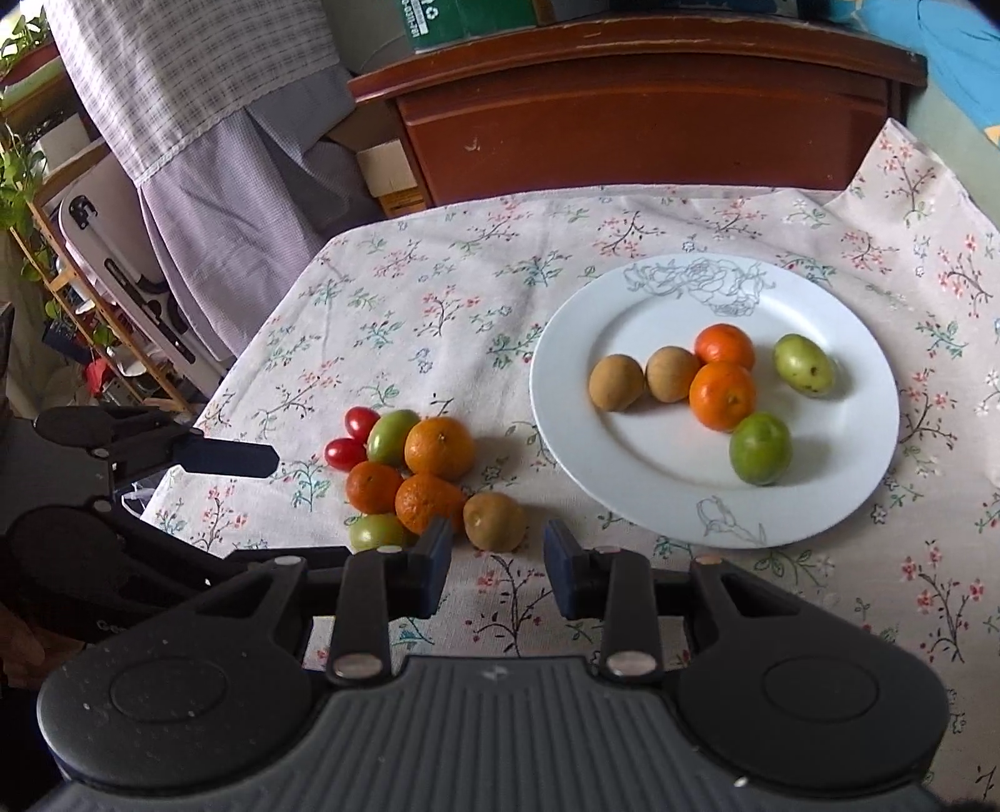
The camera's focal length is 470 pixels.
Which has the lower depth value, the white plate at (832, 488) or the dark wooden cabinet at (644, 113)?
The white plate.
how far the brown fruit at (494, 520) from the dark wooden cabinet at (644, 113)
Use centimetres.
Approx. 33.0 centimetres.
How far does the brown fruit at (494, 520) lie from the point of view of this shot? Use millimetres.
Approx. 191 millimetres.
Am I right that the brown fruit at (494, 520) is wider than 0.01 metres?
Yes.
